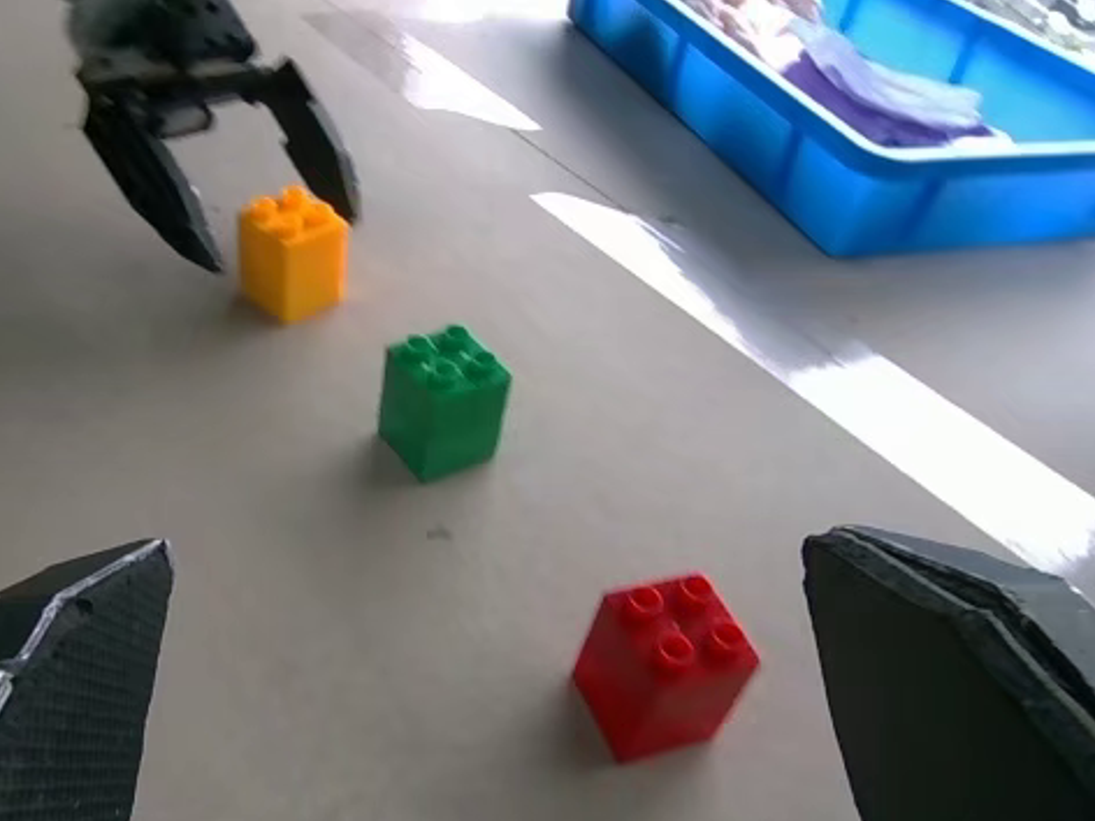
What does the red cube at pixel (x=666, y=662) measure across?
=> Approximately 4.4 cm
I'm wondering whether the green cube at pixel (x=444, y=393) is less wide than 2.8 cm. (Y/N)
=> N
